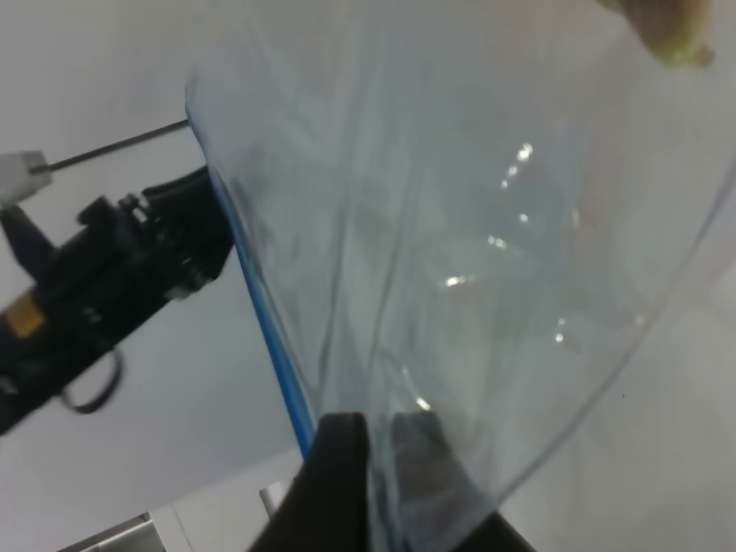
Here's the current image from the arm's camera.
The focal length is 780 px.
Tell me the distance between the camera and the point at 255,520. In cm, please.
Measured from the camera, the point at 255,520 is 122.9 centimeters away.
Tell me the distance between the camera and the point at 216,499. In cm, please.
Measured from the camera, the point at 216,499 is 119.8 centimeters away.
Tell me the distance between the camera and the point at 228,330. In cm, please.
Measured from the camera, the point at 228,330 is 78.4 centimeters away.
Tell me the distance between the camera and the point at 214,440. In cm, please.
Measured from the camera, the point at 214,440 is 88.2 centimeters away.
